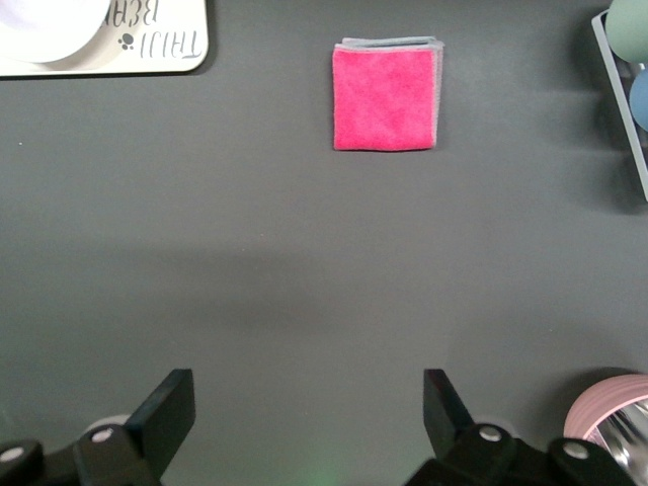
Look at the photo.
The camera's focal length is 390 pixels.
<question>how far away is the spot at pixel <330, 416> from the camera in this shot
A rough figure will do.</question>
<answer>Roughly 22 in from the viewpoint.</answer>
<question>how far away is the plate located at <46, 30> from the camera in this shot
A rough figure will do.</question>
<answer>Roughly 19 in from the viewpoint.</answer>
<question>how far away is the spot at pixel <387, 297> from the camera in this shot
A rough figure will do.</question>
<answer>Roughly 20 in from the viewpoint.</answer>
